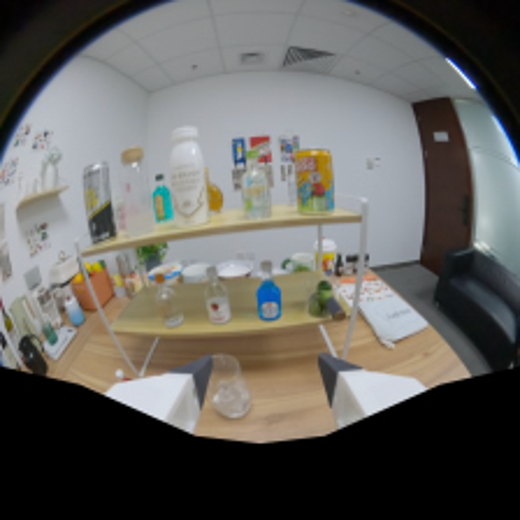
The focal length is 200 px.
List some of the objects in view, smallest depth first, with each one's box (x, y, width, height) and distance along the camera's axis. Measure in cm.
white plastic bottle: [169, 128, 40, 100]; 23.8 cm
yellow beverage can: [295, 149, 39, 65]; 24.5 cm
clear glass bottle: [121, 146, 32, 91]; 24.9 cm
clear drinking glass: [209, 353, 42, 65]; 25.4 cm
clear glass bottle: [241, 151, 31, 70]; 25.5 cm
clear glass bottle: [153, 274, 30, 53]; 31.1 cm
clear glass bottle: [204, 267, 28, 58]; 31.5 cm
clear glass bottle: [258, 260, 23, 60]; 31.7 cm
clear glass bottle: [153, 174, 21, 49]; 36.4 cm
clear glass bottle: [204, 167, 19, 47]; 36.6 cm
two-tier wooden shelf: [77, 200, 290, 176]; 36.7 cm
white bowl: [181, 262, 30, 21]; 75.0 cm
white bowl: [216, 260, 37, 19]; 78.0 cm

